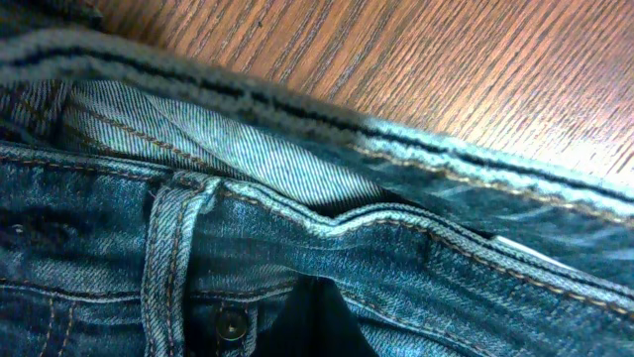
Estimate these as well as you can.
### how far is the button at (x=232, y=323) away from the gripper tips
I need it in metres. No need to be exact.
0.03 metres.

